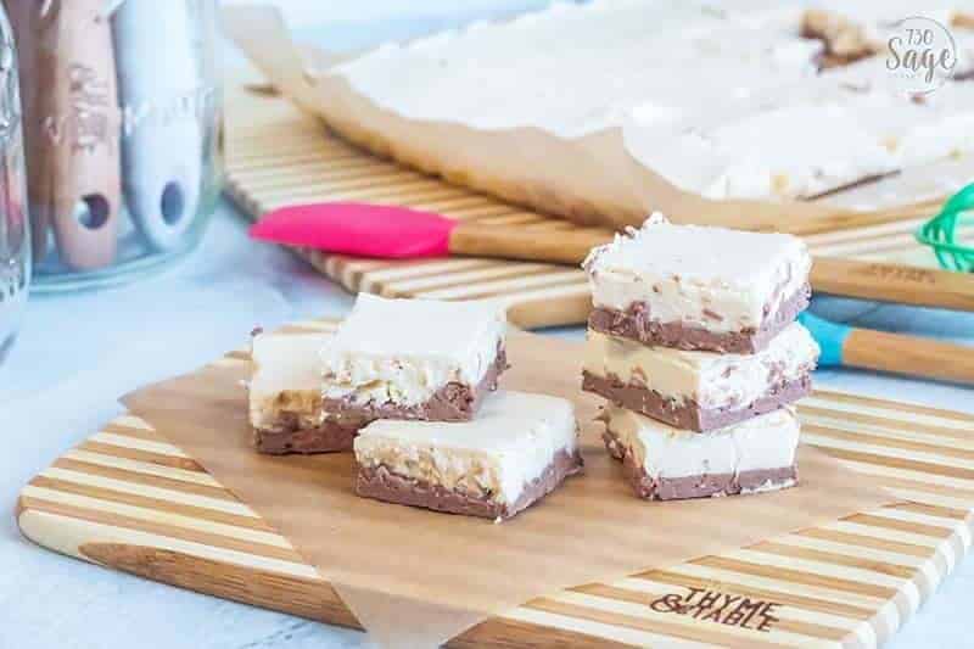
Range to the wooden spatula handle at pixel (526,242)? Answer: 767mm
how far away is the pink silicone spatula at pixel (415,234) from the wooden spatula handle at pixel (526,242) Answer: 34mm
